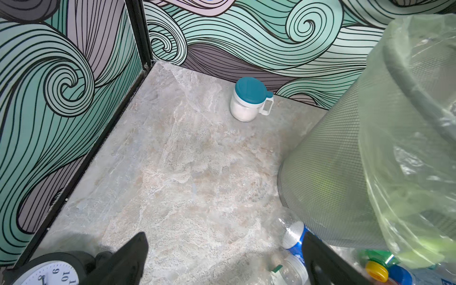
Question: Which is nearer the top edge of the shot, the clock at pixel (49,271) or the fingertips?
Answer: The fingertips.

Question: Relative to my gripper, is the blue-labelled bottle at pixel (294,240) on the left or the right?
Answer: right

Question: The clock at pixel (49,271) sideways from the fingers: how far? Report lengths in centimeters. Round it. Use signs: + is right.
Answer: -24

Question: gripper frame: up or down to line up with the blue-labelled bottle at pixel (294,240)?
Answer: down

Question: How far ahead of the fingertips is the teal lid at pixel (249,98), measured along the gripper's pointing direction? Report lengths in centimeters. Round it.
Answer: 33

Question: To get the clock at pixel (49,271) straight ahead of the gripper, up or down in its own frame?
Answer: down

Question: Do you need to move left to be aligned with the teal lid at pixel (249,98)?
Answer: Nope.

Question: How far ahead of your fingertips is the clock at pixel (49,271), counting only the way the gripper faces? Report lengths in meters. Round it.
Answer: 0.07

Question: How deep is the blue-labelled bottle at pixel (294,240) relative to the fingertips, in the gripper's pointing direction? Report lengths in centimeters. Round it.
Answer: 12

